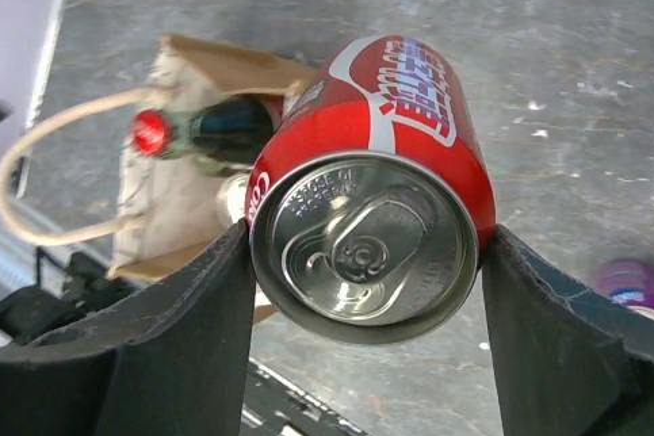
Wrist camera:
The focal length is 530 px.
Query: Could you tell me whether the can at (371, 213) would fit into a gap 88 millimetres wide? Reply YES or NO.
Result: YES
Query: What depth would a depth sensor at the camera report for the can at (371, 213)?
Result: 125 millimetres
